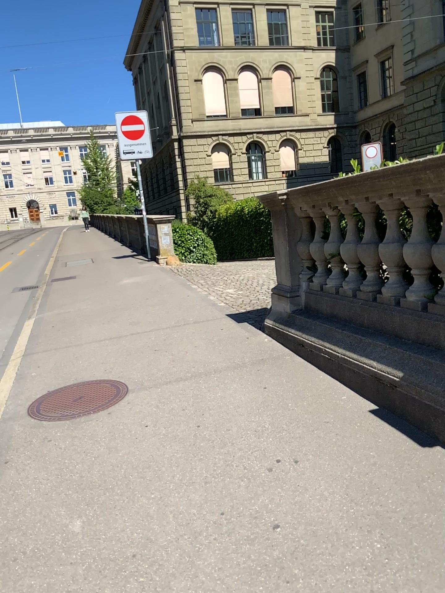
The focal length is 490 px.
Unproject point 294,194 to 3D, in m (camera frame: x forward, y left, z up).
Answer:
(4.20, -0.60, 0.85)

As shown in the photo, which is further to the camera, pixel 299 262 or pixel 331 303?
pixel 299 262

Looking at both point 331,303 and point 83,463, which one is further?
point 331,303

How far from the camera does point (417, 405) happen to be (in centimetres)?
269

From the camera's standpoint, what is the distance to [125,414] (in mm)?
3381

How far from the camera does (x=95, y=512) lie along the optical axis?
2312mm

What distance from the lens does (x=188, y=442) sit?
2887 millimetres

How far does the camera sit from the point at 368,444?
8.61ft

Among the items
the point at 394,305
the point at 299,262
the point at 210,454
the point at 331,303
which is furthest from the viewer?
the point at 299,262

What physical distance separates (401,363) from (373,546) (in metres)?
1.24

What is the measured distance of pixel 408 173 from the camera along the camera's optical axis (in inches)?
108

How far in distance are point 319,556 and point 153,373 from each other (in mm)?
2441

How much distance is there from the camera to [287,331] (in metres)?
4.28

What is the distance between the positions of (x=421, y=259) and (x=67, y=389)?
2748 millimetres

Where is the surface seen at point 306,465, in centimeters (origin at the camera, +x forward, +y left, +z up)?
(250, -42, -87)

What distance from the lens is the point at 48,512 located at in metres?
2.37

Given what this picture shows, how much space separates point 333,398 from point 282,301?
159cm

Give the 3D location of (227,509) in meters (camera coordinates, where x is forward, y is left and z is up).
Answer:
(2.22, -0.02, -0.97)

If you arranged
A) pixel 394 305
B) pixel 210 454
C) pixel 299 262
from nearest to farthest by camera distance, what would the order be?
pixel 210 454, pixel 394 305, pixel 299 262

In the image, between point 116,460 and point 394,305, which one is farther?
point 394,305

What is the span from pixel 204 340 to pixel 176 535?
2732 millimetres

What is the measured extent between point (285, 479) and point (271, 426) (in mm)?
568

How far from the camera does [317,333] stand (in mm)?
3867
